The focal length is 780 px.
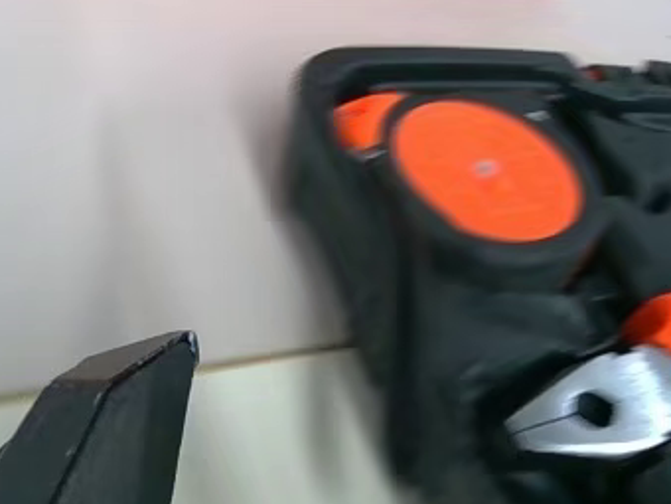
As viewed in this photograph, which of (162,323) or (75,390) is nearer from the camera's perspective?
(75,390)

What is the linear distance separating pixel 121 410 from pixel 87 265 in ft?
0.291

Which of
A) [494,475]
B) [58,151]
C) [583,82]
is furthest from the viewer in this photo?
[583,82]

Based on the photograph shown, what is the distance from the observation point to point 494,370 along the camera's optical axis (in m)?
0.140

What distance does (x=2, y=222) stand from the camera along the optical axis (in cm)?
16.5

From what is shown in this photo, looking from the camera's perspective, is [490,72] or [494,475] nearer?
[494,475]

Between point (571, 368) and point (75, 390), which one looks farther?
point (571, 368)

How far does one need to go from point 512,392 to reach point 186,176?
0.093 meters

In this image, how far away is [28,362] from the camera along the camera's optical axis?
0.145 metres

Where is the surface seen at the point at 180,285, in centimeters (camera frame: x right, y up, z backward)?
(-3.2, -0.7, -16.6)

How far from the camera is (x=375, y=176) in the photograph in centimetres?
15.9

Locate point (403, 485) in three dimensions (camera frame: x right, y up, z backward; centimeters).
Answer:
(1.3, -4.5, -14.7)

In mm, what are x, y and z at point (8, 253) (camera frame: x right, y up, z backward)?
(-64, -1, -160)

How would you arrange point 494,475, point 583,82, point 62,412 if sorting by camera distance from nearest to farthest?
point 62,412 → point 494,475 → point 583,82

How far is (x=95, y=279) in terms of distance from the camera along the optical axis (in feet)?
0.529

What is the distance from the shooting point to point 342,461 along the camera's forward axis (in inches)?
5.82

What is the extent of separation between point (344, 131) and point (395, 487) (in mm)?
75

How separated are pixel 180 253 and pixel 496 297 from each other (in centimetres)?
6.8

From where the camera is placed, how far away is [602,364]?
148 mm

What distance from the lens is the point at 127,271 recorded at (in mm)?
165

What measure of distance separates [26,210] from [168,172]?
33 mm

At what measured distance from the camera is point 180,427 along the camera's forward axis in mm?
100

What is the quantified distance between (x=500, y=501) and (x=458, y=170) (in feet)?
0.233
